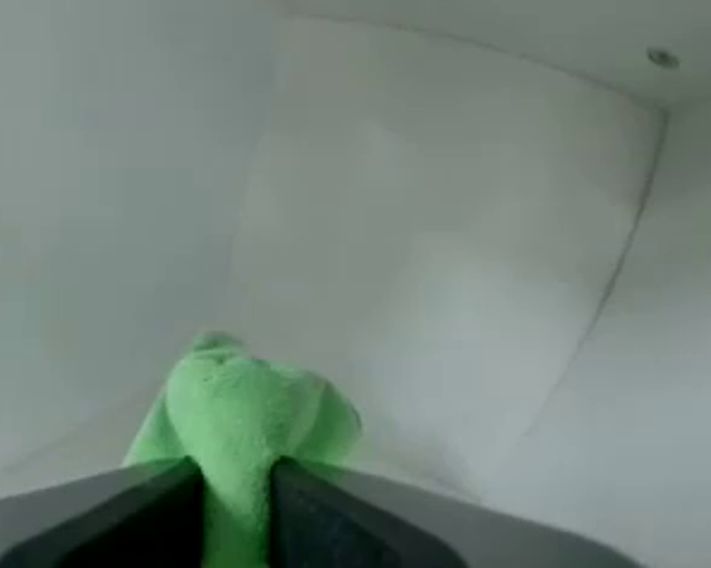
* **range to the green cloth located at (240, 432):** 0.100 metres.
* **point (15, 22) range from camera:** 0.069 metres.
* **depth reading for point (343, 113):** 0.233 metres.
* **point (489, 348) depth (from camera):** 0.245 metres.
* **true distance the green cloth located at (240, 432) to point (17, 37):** 0.154 metres.
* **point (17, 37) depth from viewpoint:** 0.072 metres.
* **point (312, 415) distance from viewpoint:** 0.117 metres.
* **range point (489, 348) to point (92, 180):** 0.251 metres.
